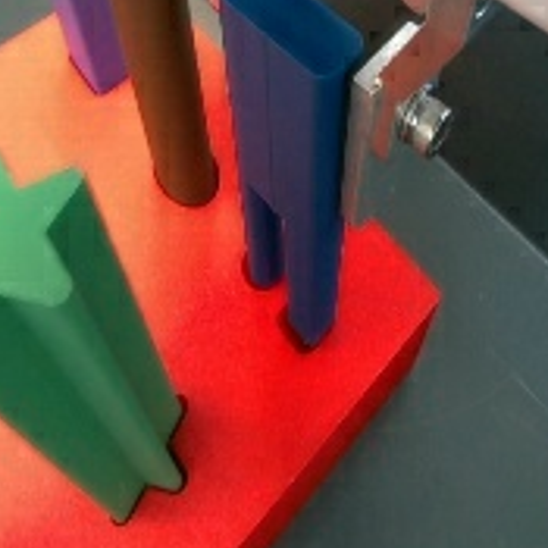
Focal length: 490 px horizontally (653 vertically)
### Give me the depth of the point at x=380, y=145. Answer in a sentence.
Relative to the camera, the point at x=380, y=145 sits at a depth of 4.6 inches.

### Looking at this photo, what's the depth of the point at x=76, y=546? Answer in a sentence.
The camera sees the point at x=76, y=546 at a depth of 6.4 inches.

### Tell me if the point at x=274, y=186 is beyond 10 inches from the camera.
No.

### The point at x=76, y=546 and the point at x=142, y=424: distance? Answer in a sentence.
A straight line from the point at x=76, y=546 to the point at x=142, y=424 would be 2.2 inches long.

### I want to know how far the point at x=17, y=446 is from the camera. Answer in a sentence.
In this image, the depth of the point at x=17, y=446 is roughly 7.0 inches.

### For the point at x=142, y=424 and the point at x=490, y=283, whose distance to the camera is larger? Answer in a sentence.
Of the point at x=142, y=424 and the point at x=490, y=283, the one sitting further away is the point at x=490, y=283.

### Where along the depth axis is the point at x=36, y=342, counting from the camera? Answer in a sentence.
Along the camera's viewing axis, the point at x=36, y=342 is 3.7 inches out.

